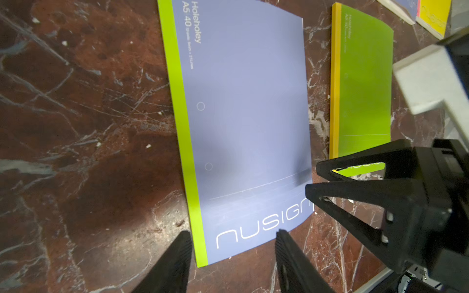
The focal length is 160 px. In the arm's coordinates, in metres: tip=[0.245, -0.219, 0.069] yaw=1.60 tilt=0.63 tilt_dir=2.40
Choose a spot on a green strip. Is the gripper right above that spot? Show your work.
Green strip: pixel (178, 98)
Going straight down, the gripper lands at: (205, 205)
Gap right in the image ≈ -0.022 m
Gap up in the image ≈ 0.086 m
Image right, in the arm's axes = (cos(yaw), sin(yaw)) = (cos(1.60), sin(1.60)) = (-0.029, 1.000)
Image up, in the arm's axes = (-sin(yaw), cos(yaw)) = (-1.000, -0.029)
Move = gap right · image right + gap up · image up = -0.022 · (-0.029, 1.000) + 0.086 · (-1.000, -0.029) = (-0.085, -0.024) m
Target = tip + move = (0.245, -0.219) + (-0.085, -0.024) = (0.160, -0.243) m
Distance to move = √((-0.085)² + (-0.024)²) = 0.088 m
Lined up (within 0.02 m)? 0.088 ≥ 0.02, so no
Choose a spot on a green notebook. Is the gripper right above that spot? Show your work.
Green notebook: pixel (362, 36)
Going straight down, the gripper lands at: (205, 205)
Gap right in the image ≈ 0.223 m
Gap up in the image ≈ 0.187 m
Image right, in the arm's axes = (cos(yaw), sin(yaw)) = (cos(1.60), sin(1.60)) = (-0.029, 1.000)
Image up, in the arm's axes = (-sin(yaw), cos(yaw)) = (-1.000, -0.029)
Move = gap right · image right + gap up · image up = 0.223 · (-0.029, 1.000) + 0.187 · (-1.000, -0.029) = (-0.193, 0.218) m
Target = tip + move = (0.245, -0.219) + (-0.193, 0.218) = (0.052, -0.001) m
Distance to move = √((-0.193)² + 0.218²) = 0.291 m
Lined up (within 0.02 m)? 0.291 ≥ 0.02, so no
